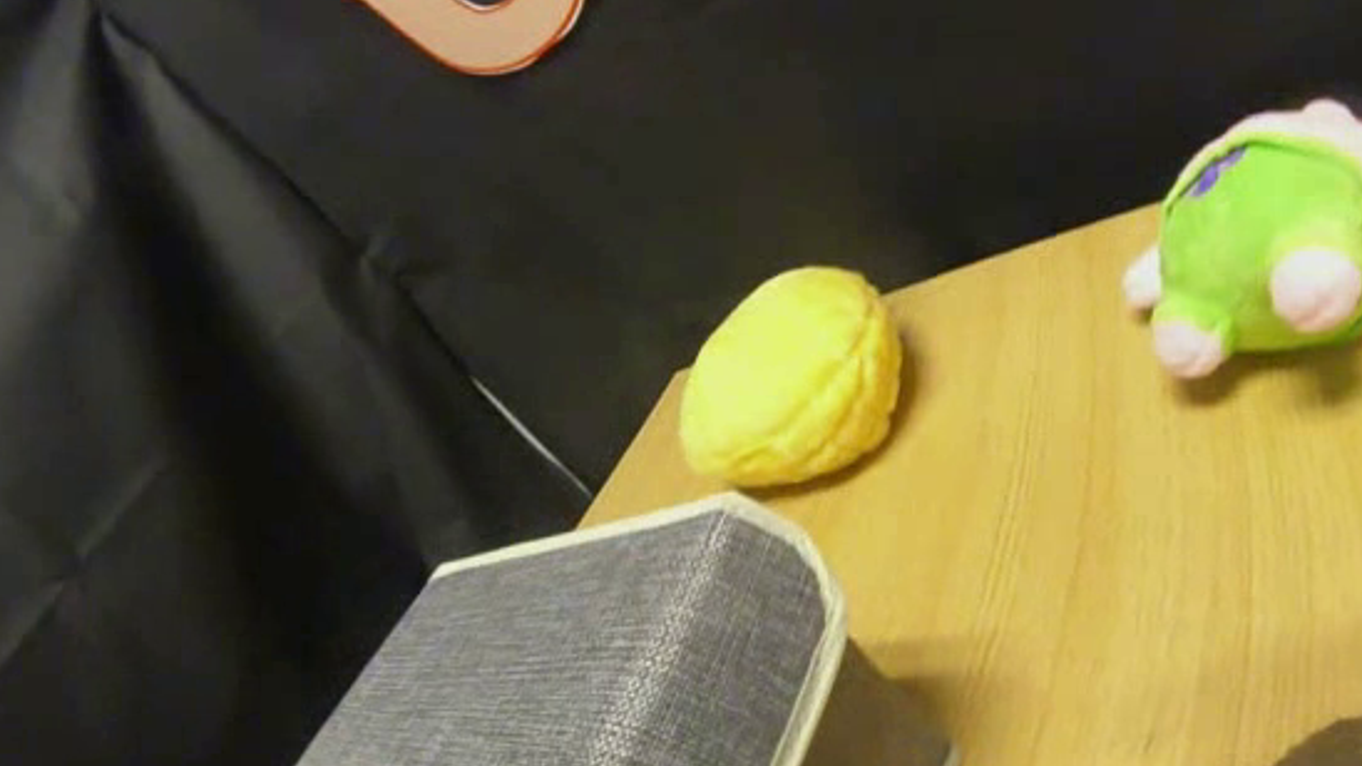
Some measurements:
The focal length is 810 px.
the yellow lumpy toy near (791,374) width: 14.5 centimeters
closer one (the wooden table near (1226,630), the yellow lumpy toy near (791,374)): The wooden table
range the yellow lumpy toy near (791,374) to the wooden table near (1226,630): 29.4 centimeters
